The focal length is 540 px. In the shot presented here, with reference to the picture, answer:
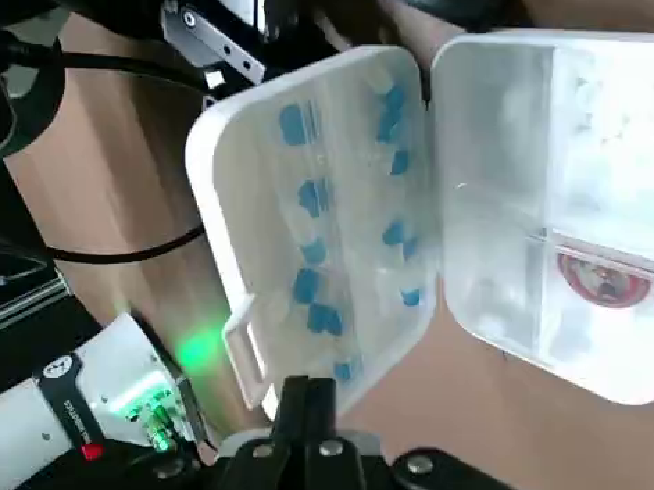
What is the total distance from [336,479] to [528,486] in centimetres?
19.5

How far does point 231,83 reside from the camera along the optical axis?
211mm

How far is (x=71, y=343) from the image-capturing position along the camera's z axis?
1315 millimetres

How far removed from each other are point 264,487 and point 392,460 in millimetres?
280

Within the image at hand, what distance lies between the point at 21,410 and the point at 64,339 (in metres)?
0.661

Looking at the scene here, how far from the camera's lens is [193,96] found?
0.325 metres

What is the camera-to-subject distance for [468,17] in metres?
0.140

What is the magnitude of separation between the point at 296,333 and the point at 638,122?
0.359ft

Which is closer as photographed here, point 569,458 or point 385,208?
point 385,208

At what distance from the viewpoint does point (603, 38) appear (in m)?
0.121

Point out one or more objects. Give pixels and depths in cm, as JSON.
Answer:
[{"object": "small white medicine box", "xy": [564, 213], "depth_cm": 15.0}]

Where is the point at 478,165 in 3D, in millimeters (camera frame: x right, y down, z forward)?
(47, -25, 164)

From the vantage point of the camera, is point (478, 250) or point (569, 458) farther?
point (569, 458)

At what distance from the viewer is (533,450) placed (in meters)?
0.238

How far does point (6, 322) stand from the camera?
1302 mm

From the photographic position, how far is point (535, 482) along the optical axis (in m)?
0.249

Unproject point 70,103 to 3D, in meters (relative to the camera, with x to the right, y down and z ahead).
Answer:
(-0.260, -0.144, 0.541)

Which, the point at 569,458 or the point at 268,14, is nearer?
the point at 268,14
